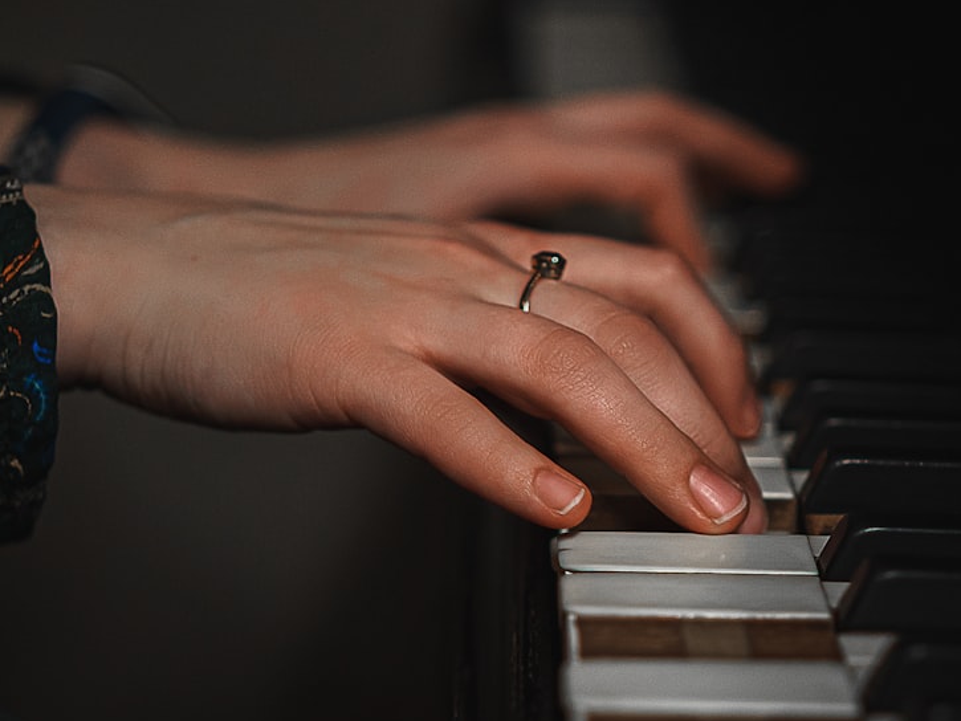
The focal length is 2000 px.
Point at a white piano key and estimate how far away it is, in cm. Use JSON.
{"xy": [712, 689], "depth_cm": 35.7}
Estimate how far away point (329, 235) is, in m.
0.448
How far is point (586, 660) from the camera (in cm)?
36.5
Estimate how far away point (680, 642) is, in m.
0.370
